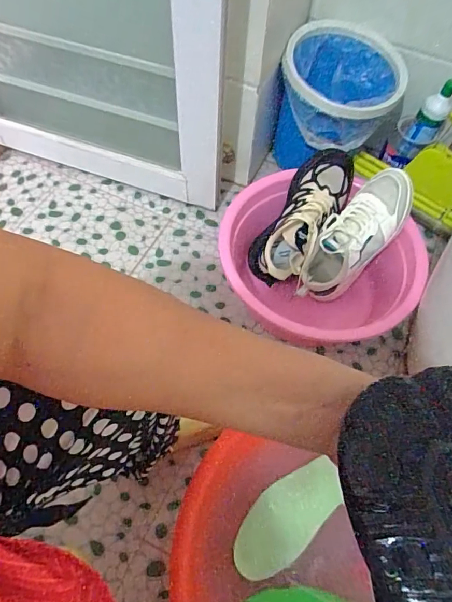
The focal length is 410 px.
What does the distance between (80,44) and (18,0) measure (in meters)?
0.119

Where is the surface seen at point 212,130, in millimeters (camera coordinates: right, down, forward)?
(-28, -354, 856)

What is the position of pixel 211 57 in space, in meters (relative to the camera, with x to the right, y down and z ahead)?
(-0.024, -0.412, 0.700)

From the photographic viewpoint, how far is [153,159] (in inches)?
37.85

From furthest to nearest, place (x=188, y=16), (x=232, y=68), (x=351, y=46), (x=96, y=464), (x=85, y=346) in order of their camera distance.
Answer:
(x=351, y=46) > (x=232, y=68) > (x=188, y=16) > (x=96, y=464) > (x=85, y=346)

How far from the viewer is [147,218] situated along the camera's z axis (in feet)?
3.340

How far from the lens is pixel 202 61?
0.715 meters

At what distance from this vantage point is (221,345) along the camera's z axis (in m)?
0.262

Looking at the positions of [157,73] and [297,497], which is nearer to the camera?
[297,497]

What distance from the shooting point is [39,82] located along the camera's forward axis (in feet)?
2.939

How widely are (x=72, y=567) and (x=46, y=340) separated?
0.279m

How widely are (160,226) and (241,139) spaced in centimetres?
28.7

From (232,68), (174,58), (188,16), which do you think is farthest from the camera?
(232,68)

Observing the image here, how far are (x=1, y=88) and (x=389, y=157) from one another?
3.129 feet

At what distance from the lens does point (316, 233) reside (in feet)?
2.662

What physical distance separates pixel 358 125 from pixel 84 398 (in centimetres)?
86.8

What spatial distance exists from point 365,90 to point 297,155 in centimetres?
21.3

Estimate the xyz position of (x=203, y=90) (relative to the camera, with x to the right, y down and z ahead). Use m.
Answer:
(-0.041, -0.392, 0.771)

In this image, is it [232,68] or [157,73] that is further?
[232,68]

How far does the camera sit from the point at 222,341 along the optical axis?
26.3cm

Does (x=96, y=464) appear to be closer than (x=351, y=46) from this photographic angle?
Yes

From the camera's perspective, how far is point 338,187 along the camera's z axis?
33.50 inches

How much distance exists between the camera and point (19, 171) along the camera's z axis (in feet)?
3.527
